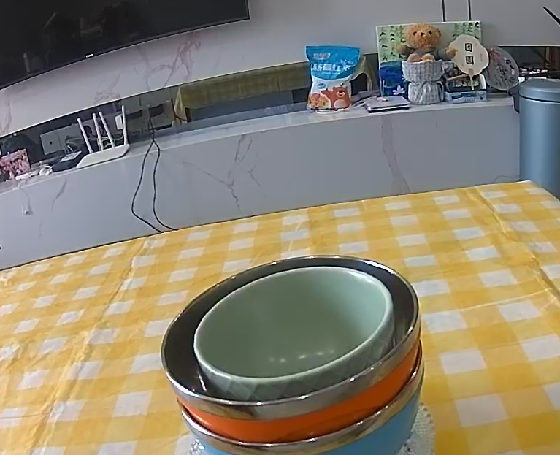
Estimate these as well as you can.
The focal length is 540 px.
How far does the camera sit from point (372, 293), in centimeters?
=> 26.7cm
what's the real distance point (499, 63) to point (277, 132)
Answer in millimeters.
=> 854mm
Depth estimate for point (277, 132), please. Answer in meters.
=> 1.819m
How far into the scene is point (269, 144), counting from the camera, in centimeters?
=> 183.5cm
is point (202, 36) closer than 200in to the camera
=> yes
